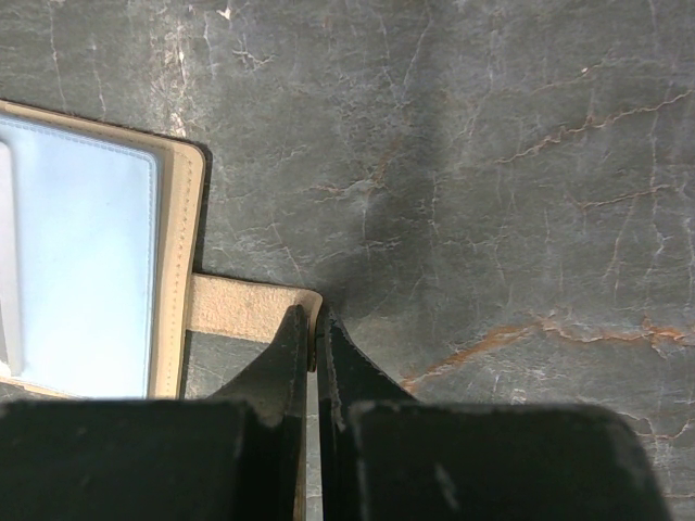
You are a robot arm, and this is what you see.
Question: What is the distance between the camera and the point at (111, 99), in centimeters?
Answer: approximately 12.7 centimeters

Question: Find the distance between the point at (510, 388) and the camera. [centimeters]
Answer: approximately 16.3 centimeters

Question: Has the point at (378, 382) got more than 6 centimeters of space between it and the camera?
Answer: yep

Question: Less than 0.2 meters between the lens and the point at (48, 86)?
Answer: yep

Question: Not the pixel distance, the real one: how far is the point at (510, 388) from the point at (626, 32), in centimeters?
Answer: approximately 11.0 centimeters

